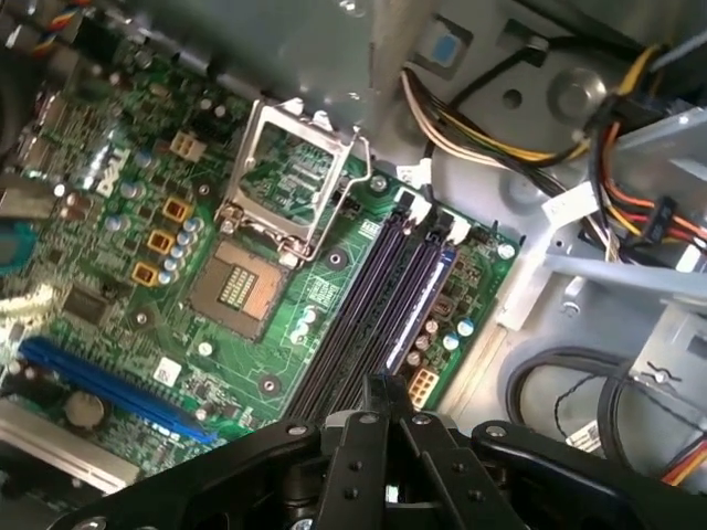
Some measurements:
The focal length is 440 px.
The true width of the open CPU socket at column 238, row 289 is 4 centimetres.
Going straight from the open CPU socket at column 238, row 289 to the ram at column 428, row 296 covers 10 centimetres.
